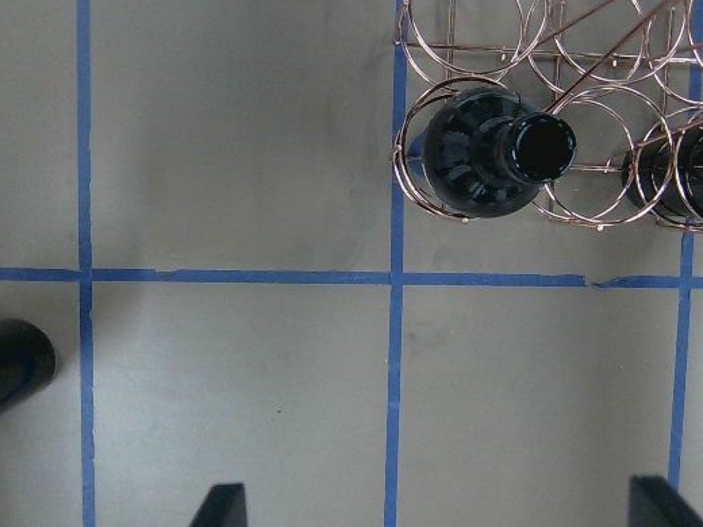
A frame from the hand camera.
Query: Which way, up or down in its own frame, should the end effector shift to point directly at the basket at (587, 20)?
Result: up
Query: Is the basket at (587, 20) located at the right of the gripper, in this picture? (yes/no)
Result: yes
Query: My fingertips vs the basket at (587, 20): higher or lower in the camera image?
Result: lower
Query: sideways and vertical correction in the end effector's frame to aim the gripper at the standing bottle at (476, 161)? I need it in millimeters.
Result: right 30 millimeters; up 94 millimeters
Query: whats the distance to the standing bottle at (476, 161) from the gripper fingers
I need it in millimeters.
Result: approx. 179 millimeters
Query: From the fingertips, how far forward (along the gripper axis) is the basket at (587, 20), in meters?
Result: approx. 0.354 meters
